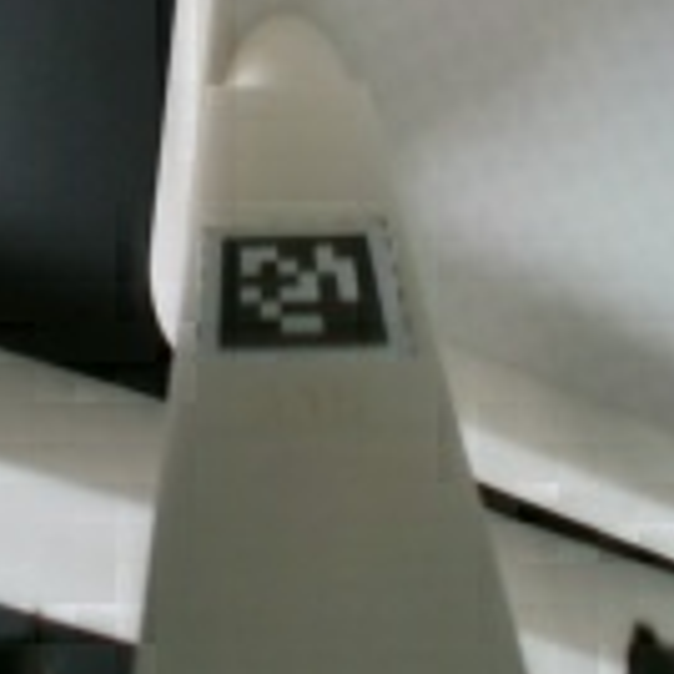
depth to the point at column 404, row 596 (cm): 7.2
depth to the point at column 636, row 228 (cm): 19.2
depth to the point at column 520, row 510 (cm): 20.9
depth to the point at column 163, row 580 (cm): 7.2
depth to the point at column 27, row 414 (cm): 17.7
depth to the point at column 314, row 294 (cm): 10.3
